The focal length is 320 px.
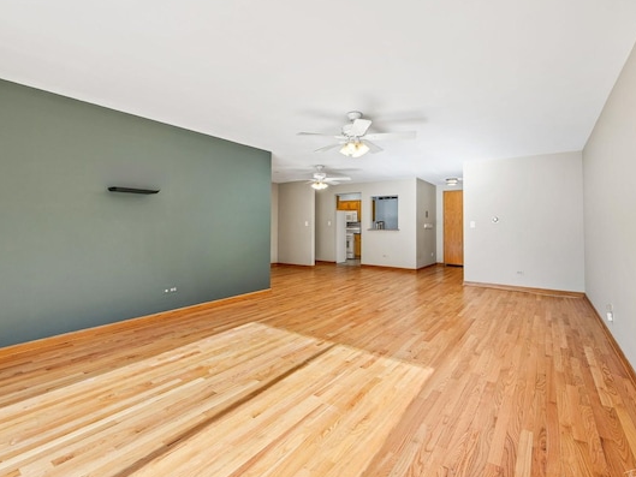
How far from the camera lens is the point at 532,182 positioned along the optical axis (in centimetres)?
592

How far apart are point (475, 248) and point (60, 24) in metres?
6.79

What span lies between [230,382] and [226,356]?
51cm

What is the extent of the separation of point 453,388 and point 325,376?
938 mm

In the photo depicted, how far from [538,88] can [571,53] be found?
62 cm

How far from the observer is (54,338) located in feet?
10.4

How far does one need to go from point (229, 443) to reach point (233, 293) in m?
3.56

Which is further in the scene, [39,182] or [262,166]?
[262,166]

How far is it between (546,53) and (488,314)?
10.3ft

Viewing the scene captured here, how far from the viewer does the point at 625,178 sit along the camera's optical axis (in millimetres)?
2770

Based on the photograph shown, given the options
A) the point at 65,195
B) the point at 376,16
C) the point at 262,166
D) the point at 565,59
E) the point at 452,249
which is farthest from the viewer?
the point at 452,249

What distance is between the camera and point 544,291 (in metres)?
5.83

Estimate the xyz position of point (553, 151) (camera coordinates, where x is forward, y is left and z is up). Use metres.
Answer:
(5.68, -4.05, 1.49)

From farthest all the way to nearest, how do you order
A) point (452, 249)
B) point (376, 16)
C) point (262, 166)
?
point (452, 249)
point (262, 166)
point (376, 16)

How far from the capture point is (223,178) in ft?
16.3

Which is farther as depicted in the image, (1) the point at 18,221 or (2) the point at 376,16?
(1) the point at 18,221

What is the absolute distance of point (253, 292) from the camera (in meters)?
5.46

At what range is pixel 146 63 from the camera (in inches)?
105

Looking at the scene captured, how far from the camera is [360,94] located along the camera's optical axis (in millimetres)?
3301

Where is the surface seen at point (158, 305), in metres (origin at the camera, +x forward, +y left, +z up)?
(4.12, 2.11, -0.88)

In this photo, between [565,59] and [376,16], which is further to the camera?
[565,59]

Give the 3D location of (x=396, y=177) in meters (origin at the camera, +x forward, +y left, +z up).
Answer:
(8.42, -2.02, 1.60)

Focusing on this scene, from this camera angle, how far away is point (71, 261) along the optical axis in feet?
11.0
